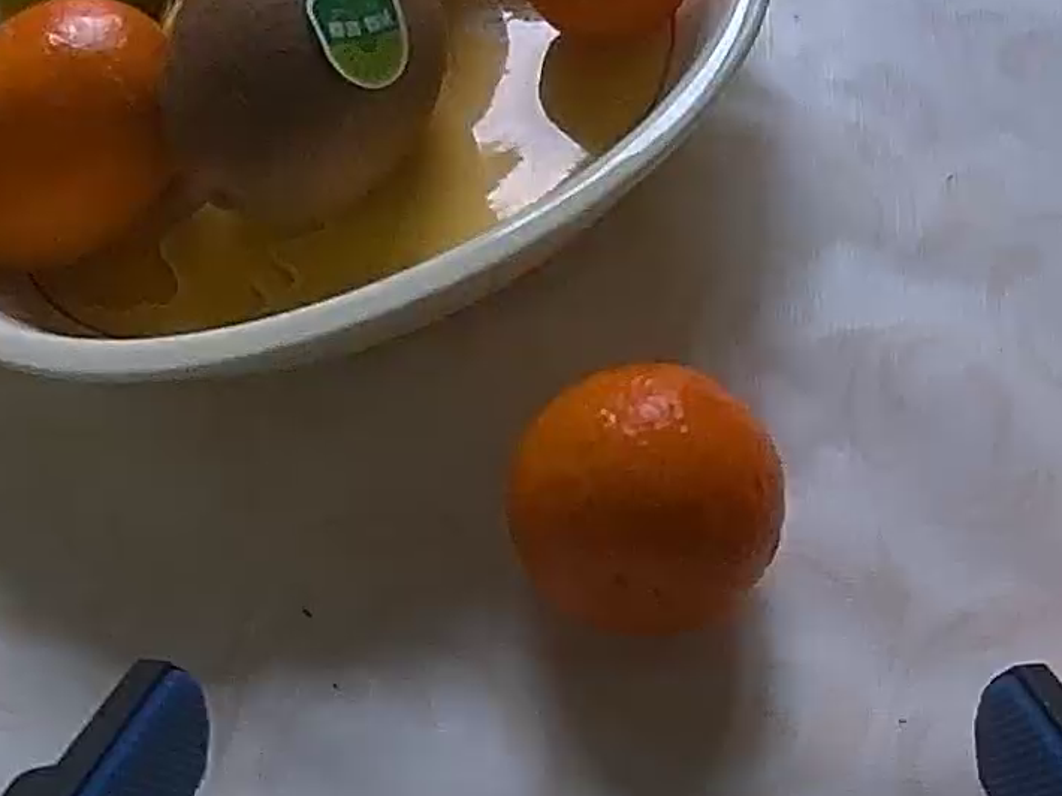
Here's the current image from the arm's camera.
Width-wise, the larger orange at (645, 481) comes in at 3.6 cm.
The larger orange at (645, 481) is at a depth of 11.3 cm.
